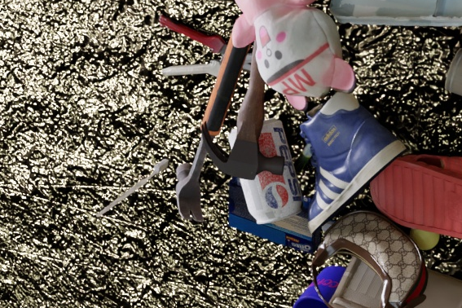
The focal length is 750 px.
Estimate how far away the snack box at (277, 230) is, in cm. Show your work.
Opposite edges: (228, 205), (316, 240)
Actual size across the view: about 14.2 cm
Size in pixels = sqrt((316 - 228)^2 + (240 - 205)^2) = 95 px
Distance = focal length * actual size / size in pixels = 750 * 14.2 / 95 = 112.1 cm
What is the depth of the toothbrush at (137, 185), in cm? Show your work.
Opposite edges: (100, 216), (168, 160)
Actual size across the view: about 13.4 cm
Size in pixels = sqrt((168 - 100)^2 + (216 - 160)^2) = 88 px
Distance = focal length * actual size / size in pixels = 750 * 13.4 / 88 = 114.2 cm
